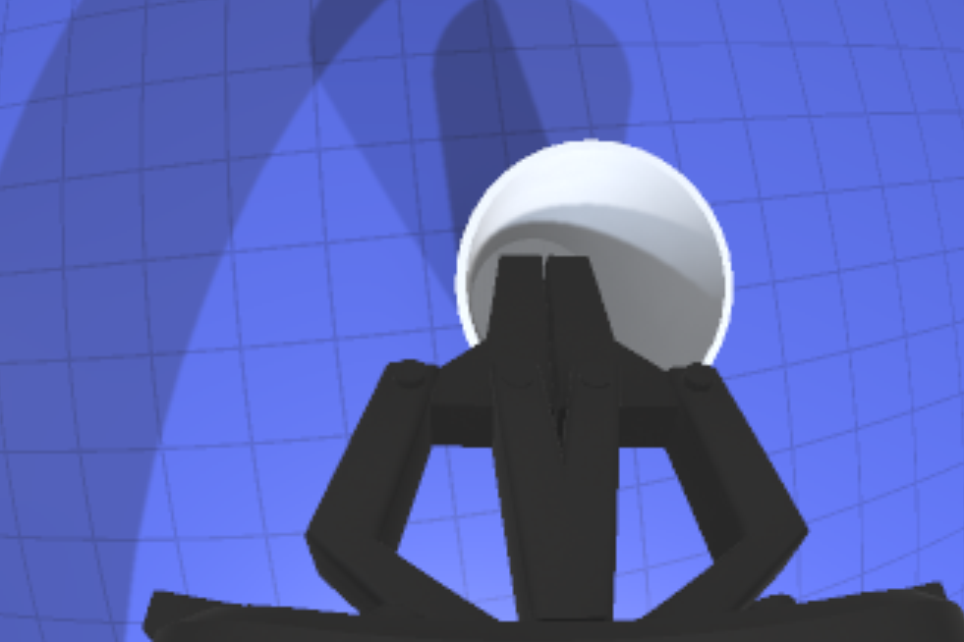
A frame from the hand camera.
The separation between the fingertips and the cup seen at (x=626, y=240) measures 15.0 cm.
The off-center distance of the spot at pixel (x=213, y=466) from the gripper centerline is 13.3 cm left.
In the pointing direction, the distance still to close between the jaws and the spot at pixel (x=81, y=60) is 19.4 cm.
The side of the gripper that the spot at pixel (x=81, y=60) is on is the left.
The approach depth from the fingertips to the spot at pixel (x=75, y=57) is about 19.4 cm.
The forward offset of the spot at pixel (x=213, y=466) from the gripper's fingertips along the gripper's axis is 7.1 cm.
